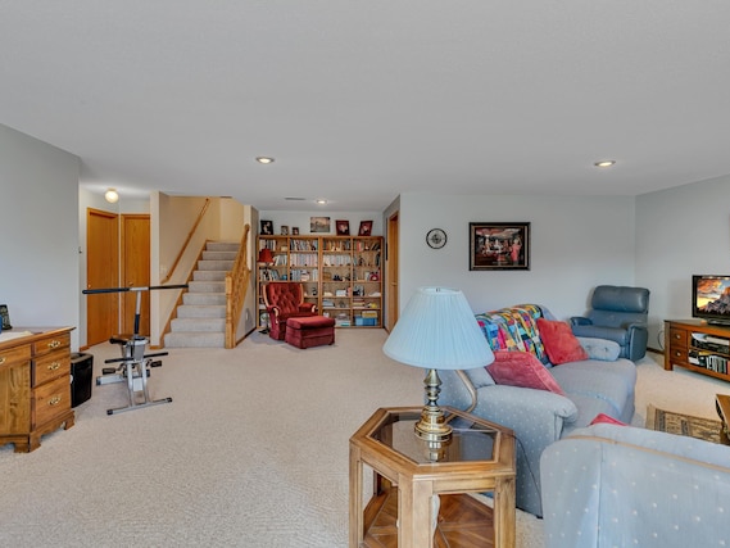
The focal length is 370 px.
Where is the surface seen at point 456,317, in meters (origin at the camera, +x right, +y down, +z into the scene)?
(0.35, 0.17, 1.46)

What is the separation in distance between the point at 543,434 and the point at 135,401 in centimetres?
332

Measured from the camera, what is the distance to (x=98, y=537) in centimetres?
166

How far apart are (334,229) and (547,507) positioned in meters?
6.65

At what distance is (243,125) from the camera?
2.66 meters

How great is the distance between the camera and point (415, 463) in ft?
4.27

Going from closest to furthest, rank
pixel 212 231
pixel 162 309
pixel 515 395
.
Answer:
pixel 515 395, pixel 162 309, pixel 212 231

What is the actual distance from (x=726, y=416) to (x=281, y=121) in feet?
10.7

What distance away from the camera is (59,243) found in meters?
3.18

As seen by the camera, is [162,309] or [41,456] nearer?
[41,456]

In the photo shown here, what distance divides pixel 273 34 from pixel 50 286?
9.68 ft

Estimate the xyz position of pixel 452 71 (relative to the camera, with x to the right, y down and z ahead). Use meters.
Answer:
(0.45, -1.05, 1.96)

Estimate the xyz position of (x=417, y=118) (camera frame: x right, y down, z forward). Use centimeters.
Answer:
(36, -107, 260)

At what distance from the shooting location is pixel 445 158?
360cm

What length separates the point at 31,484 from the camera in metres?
2.03

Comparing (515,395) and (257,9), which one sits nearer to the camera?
(257,9)

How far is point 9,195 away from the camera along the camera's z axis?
107 inches

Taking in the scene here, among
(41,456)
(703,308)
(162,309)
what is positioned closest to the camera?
(41,456)

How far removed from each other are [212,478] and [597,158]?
4.11 m

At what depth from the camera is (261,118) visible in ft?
8.37

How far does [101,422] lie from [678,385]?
17.7ft

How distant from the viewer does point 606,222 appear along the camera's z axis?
5.71 meters

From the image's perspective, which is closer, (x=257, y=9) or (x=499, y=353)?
(x=257, y=9)
